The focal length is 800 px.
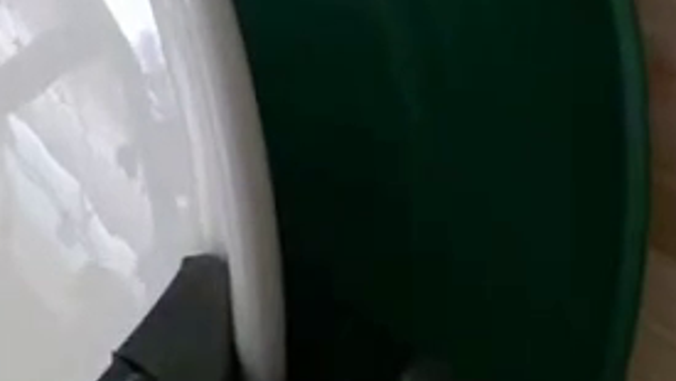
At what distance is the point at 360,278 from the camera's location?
0.149m

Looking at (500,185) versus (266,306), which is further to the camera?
(500,185)

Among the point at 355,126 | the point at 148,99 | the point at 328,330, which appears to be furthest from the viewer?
the point at 355,126

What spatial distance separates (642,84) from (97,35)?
0.286ft

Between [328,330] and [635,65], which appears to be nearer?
[328,330]

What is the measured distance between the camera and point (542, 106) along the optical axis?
0.452 feet

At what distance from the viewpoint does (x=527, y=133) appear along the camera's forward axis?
0.454 feet

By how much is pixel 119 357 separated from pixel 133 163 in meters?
0.060

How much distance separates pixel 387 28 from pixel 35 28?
6.4cm

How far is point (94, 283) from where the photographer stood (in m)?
0.137

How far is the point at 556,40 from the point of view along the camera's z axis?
0.137 metres

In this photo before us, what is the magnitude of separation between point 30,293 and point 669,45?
0.120 m

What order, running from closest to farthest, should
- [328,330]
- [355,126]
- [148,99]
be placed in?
[328,330] → [148,99] → [355,126]

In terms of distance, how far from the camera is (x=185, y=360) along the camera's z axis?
0.231ft

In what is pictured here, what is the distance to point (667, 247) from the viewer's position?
0.457 feet

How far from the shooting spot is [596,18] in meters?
0.136

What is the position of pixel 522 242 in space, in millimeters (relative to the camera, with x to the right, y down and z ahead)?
(29, 8, 138)

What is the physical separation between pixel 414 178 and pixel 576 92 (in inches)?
1.16

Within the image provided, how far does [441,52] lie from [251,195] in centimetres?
7.5

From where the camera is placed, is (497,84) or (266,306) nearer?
(266,306)

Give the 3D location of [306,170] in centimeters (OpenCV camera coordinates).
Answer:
(-0.7, -0.4, 15.5)

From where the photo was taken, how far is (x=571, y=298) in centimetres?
13.5

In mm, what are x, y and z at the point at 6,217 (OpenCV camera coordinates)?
(-65, 6, 148)
